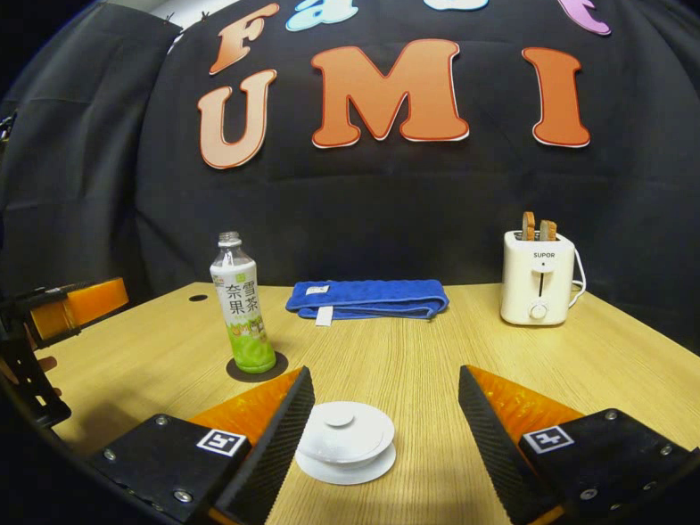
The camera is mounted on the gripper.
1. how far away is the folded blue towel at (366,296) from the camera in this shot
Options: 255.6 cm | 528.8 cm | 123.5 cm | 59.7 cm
59.7 cm
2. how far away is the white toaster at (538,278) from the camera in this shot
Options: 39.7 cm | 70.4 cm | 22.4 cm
39.7 cm
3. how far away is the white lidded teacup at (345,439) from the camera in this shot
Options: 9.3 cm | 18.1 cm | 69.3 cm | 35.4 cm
18.1 cm
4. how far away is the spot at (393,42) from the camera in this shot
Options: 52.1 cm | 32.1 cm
52.1 cm
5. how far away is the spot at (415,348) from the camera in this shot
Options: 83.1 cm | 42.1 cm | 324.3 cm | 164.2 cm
42.1 cm
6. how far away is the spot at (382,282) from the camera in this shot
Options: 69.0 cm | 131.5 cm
69.0 cm
